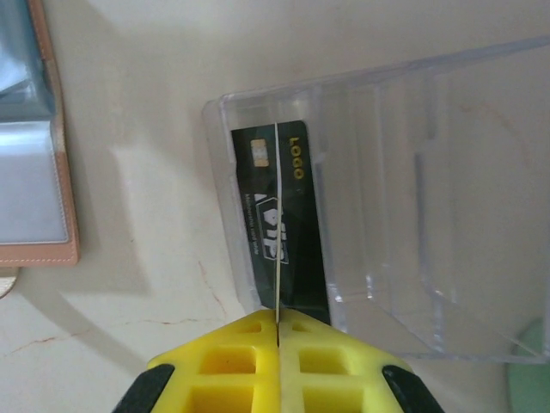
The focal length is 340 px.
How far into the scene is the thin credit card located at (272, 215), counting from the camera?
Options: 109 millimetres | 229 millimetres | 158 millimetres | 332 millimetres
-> 109 millimetres
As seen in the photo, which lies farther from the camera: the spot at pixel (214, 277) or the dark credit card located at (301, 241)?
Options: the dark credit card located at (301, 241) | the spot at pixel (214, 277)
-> the spot at pixel (214, 277)
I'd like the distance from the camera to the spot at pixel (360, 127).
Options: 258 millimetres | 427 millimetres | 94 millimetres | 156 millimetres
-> 156 millimetres
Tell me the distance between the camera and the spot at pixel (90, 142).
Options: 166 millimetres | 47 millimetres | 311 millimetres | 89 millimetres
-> 166 millimetres
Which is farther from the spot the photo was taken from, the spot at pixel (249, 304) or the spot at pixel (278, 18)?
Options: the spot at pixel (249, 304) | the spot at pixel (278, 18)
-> the spot at pixel (249, 304)
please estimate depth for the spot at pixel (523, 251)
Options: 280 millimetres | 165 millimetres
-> 165 millimetres
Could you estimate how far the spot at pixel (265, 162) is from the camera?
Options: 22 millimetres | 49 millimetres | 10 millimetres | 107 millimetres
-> 107 millimetres
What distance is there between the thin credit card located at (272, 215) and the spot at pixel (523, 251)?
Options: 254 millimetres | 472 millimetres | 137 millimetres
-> 137 millimetres
